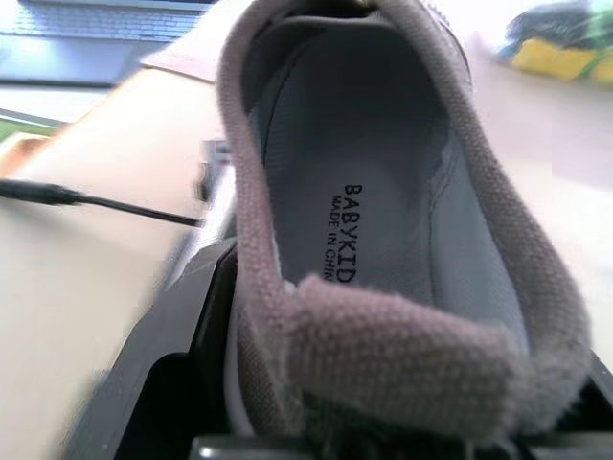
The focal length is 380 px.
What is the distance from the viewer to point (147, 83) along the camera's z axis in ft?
1.01

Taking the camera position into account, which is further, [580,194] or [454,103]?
[580,194]

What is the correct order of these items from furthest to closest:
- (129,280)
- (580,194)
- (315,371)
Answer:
(580,194)
(129,280)
(315,371)

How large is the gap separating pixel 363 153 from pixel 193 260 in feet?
0.22

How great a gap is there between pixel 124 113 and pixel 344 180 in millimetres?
223

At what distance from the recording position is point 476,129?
0.07 metres

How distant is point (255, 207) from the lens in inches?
2.46

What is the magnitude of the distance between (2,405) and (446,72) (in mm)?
192

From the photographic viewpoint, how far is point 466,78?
0.07m

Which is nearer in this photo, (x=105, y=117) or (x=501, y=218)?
(x=501, y=218)

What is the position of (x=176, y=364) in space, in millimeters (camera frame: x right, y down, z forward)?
(-21, 21, 60)

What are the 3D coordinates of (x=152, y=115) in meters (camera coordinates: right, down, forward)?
(-0.114, -0.086, 0.279)

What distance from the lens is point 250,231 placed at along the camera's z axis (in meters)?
0.06

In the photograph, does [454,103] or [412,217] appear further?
[412,217]

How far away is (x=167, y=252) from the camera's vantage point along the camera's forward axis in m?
0.20

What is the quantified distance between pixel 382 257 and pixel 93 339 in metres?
0.14

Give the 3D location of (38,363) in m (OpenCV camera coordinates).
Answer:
(-0.114, 0.057, 0.159)

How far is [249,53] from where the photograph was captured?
0.240ft

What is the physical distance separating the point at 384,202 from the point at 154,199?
15.0cm

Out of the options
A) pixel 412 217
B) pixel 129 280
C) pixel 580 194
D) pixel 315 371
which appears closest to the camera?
pixel 315 371

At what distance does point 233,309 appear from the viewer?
74 mm

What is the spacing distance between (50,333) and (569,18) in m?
0.48

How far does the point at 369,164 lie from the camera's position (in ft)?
0.40
